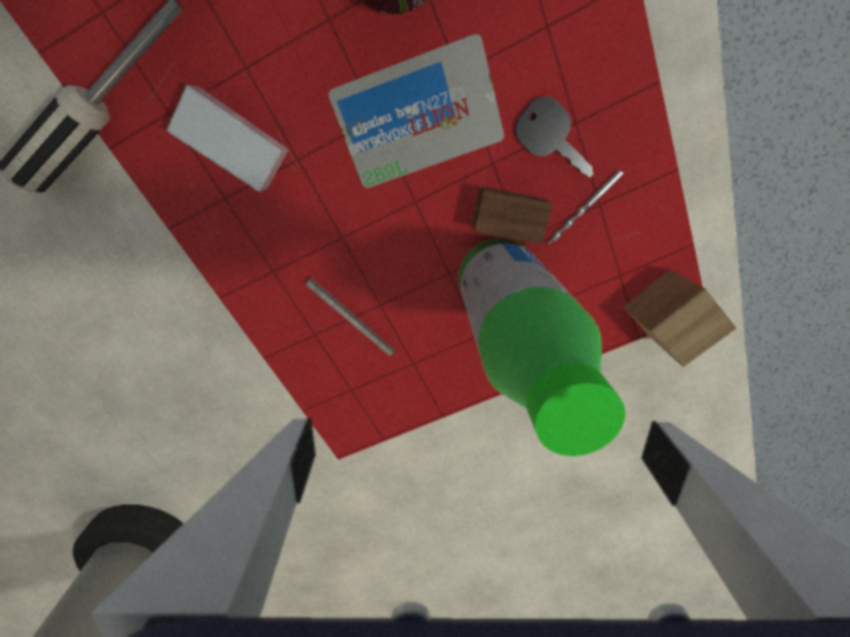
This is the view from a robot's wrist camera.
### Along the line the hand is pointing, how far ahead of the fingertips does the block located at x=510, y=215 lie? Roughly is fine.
155 mm.

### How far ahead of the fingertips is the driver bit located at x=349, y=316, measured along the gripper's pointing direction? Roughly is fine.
166 mm.

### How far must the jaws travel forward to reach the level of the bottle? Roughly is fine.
50 mm.

